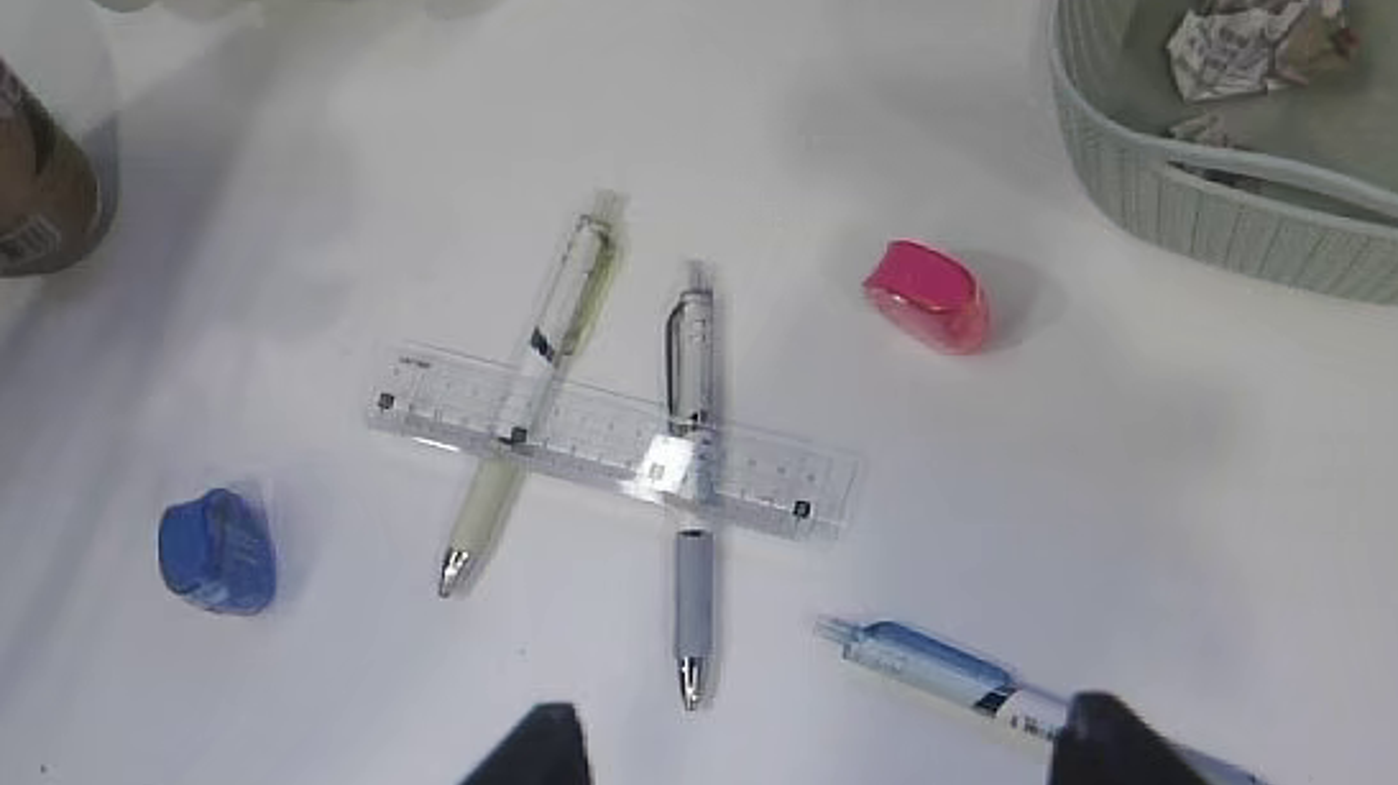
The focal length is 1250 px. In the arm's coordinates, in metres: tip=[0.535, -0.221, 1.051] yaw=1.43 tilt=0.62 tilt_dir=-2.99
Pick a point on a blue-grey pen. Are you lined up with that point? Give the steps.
Blue-grey pen: pixel (900, 653)
Spot straight below the gripper: (967, 693)
Offset right in the picture ≈ -0.020 m
Offset up in the picture ≈ 0.011 m
Picture right, in the arm's axes = (cos(yaw), sin(yaw)) = (cos(1.43), sin(1.43)) = (0.140, 0.990)
Picture up, in the arm's axes = (-sin(yaw), cos(yaw)) = (-0.990, 0.140)
Move = offset right · picture right + offset up · picture up = -0.020 · (0.140, 0.990) + 0.011 · (-0.990, 0.140) = (-0.014, -0.018) m
Goal = tip + move = (0.535, -0.221) + (-0.014, -0.018) = (0.521, -0.239) m
Length of the move = √((-0.014)² + (-0.018)²) = 0.023 m
Lined up (within 0.02 m)? 0.023 ≥ 0.02, so no
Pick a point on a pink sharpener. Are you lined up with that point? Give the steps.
Pink sharpener: pixel (923, 290)
Spot straight below the gripper: (967, 693)
Offset right in the picture ≈ -0.009 m
Offset up in the picture ≈ 0.119 m
Picture right, in the arm's axes = (cos(yaw), sin(yaw)) = (cos(1.43), sin(1.43)) = (0.140, 0.990)
Picture up, in the arm's axes = (-sin(yaw), cos(yaw)) = (-0.990, 0.140)
Move = offset right · picture right + offset up · picture up = -0.009 · (0.140, 0.990) + 0.119 · (-0.990, 0.140) = (-0.119, 0.008) m
Goal = tip + move = (0.535, -0.221) + (-0.119, 0.008) = (0.416, -0.213) m
Length of the move = √((-0.119)² + 0.008²) = 0.119 m
Lined up (within 0.02 m)? 0.119 ≥ 0.02, so no
